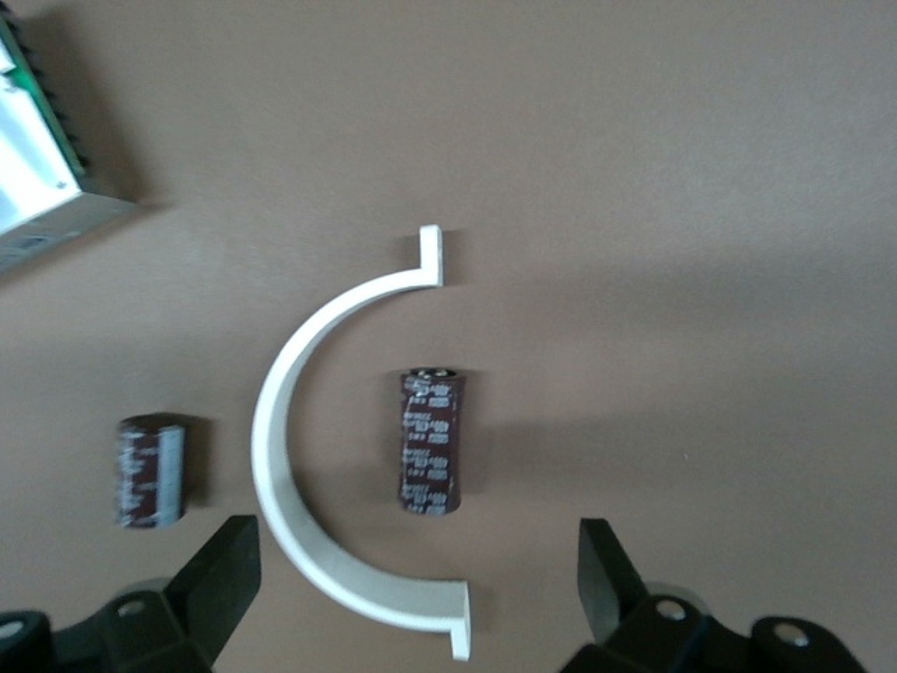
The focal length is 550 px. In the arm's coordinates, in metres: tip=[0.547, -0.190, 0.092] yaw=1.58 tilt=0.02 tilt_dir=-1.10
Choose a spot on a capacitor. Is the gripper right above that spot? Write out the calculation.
Capacitor: pixel (430, 440)
Going straight down, the gripper lands at: (432, 468)
Gap right in the image ≈ -0.001 m
Gap up in the image ≈ 0.013 m
Image right, in the arm's axes = (cos(yaw), sin(yaw)) = (cos(1.58), sin(1.58)) = (-0.009, 1.000)
Image up, in the arm's axes = (-sin(yaw), cos(yaw)) = (-1.000, -0.009)
Move = gap right × image right + gap up × image up = -0.001 × (-0.009, 1.000) + 0.013 × (-1.000, -0.009) = (-0.013, -0.001) m
Goal = tip + move = (0.547, -0.190) + (-0.013, -0.001) = (0.534, -0.191) m
Distance to move = √((-0.013)² + (-0.001)²) = 0.013 m
Lined up (within 0.02 m)? 0.013 < 0.02, so yes
